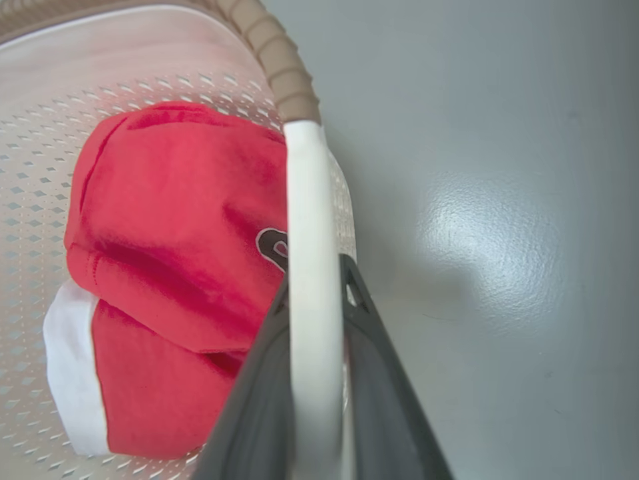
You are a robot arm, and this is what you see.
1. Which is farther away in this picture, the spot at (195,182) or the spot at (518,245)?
The spot at (518,245) sits farther back.
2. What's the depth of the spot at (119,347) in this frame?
Approximately 17.3 cm.
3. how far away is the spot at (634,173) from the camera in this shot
17.7 cm from the camera.
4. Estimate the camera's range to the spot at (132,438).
It's about 18.0 cm away.
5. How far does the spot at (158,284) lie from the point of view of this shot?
It's about 16.6 cm away.
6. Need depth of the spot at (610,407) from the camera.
Depth: 18.8 cm.
